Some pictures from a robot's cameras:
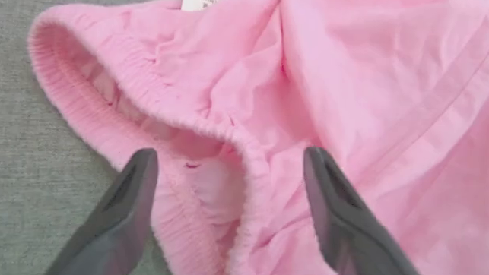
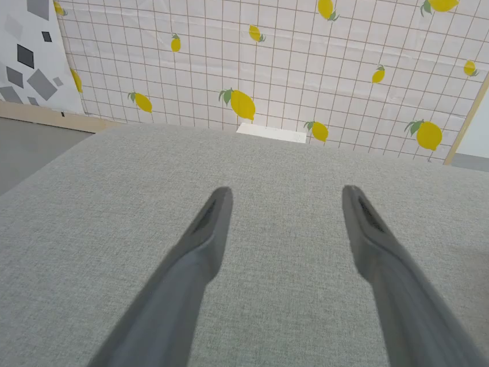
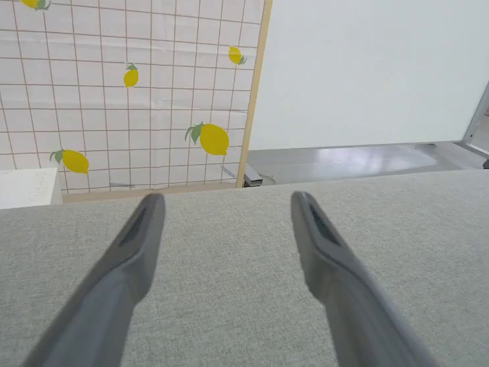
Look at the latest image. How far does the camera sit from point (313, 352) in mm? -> 176 millimetres
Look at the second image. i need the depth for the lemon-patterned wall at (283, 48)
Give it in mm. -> 776 millimetres
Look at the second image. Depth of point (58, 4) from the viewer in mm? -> 858 millimetres
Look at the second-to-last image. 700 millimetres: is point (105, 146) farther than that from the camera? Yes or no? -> no
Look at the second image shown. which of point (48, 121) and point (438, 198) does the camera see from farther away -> point (48, 121)
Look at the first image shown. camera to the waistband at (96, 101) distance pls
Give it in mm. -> 147 millimetres
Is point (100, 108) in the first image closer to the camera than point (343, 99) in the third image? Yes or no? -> yes
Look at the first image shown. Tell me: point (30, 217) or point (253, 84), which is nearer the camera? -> point (30, 217)
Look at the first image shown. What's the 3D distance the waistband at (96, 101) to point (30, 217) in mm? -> 51 millimetres
